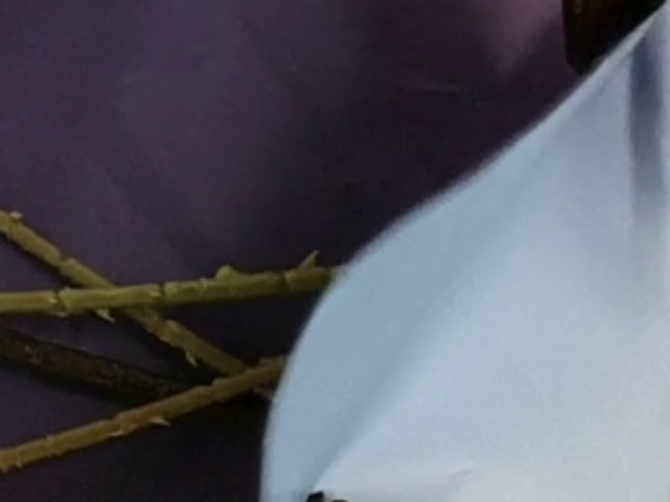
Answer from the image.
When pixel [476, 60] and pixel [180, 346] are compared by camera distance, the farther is pixel [476, 60].
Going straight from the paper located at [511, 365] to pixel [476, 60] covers 84 mm.
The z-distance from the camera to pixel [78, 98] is 189 mm.
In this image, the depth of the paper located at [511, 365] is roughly 175 mm.
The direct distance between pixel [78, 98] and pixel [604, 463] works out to 159 mm.
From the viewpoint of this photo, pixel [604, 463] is 177 mm away.
